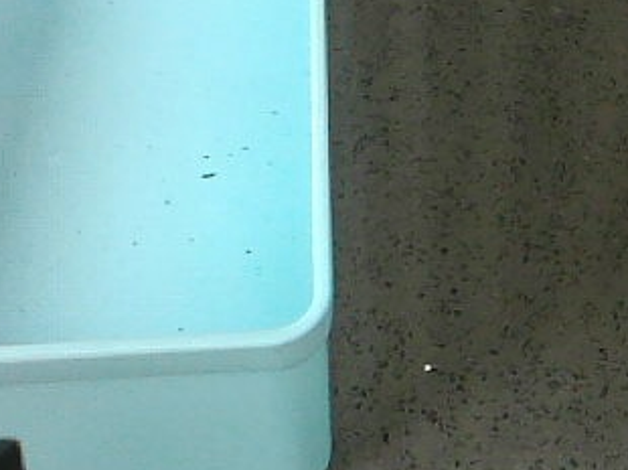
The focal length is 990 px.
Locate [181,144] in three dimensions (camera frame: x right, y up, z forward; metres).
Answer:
(-0.055, 0.038, 0.417)

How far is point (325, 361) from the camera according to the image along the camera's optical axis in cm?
25.5

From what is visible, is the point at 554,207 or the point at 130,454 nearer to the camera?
the point at 130,454

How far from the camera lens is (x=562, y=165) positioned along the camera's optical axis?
39.1 centimetres

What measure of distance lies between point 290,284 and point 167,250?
0.170ft

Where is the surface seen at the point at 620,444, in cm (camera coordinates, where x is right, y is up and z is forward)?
(9.8, -6.7, 31.5)

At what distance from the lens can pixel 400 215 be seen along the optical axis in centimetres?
38.5

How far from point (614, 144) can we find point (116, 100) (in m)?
0.213

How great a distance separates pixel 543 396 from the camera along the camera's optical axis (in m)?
0.329

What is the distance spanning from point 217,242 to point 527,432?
5.39 inches

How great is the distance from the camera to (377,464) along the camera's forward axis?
12.61 inches

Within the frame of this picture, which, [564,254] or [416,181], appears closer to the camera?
[564,254]

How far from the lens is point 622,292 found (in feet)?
1.150

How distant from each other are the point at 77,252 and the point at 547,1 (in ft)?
0.783

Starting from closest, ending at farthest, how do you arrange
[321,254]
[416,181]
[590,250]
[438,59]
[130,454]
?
[321,254]
[130,454]
[590,250]
[416,181]
[438,59]

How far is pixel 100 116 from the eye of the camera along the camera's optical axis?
1.421 ft

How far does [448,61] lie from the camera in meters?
0.437

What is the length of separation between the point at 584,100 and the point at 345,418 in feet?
0.576

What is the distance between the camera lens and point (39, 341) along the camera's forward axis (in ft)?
1.189

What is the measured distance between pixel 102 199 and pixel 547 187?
17.7 centimetres

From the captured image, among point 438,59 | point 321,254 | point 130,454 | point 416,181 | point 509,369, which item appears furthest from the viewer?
point 438,59

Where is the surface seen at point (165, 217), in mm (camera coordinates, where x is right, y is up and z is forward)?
(-58, 7, 393)

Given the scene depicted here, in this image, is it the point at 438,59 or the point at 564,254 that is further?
the point at 438,59
